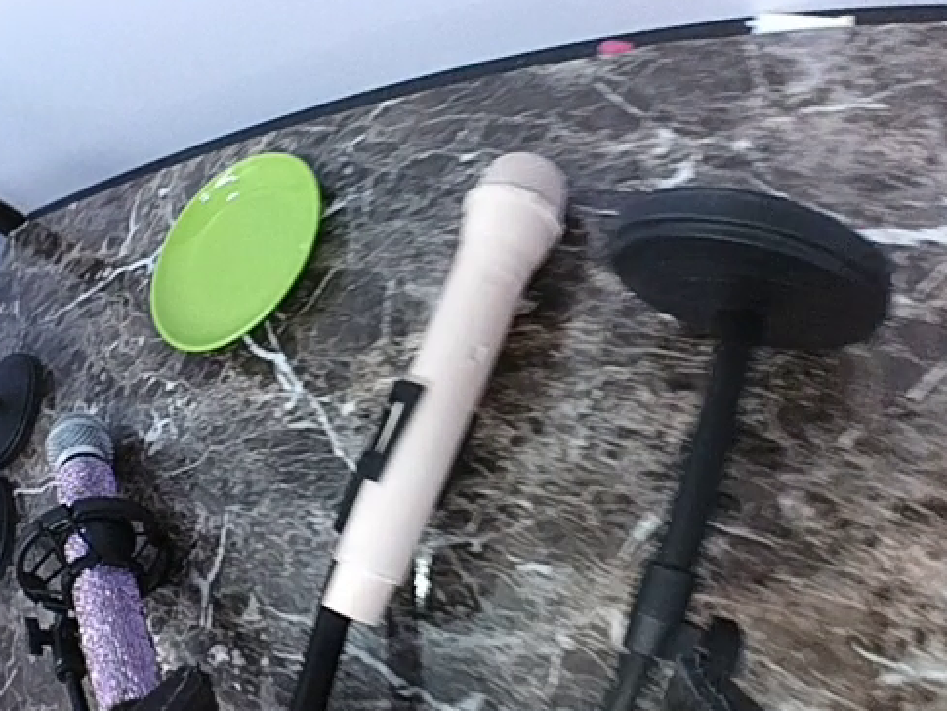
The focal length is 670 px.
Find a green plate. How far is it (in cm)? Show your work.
Position in the image: (235, 252)
Opposite edges: (170, 344), (299, 160)
Size in pixels = sqrt((299 - 170)^2 + (344 - 160)^2) = 225 px
Real size: about 15.1 cm
Depth = focal length * real size / size in pixels = 670 * 15.1 / 225 = 45.0 cm
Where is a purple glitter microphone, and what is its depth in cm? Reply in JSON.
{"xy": [118, 647], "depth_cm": 28.5}
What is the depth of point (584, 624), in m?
0.267
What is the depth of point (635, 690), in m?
0.208
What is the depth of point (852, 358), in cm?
25.3
